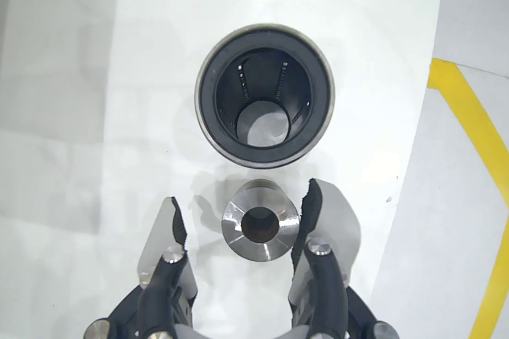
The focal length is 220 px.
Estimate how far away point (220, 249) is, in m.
0.160
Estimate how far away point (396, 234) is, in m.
0.699
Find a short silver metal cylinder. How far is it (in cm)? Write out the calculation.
Pixel: (259, 220)
Edges: (234, 196), (288, 250)
Size in the image = sqrt((288 - 234)^2 + (250 - 196)^2) = 76 px
Physical size: about 3.6 cm
Depth = focal length * physical size / size in the image = 220 * 3.6 / 76 = 10.4 cm
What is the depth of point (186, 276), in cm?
8.8
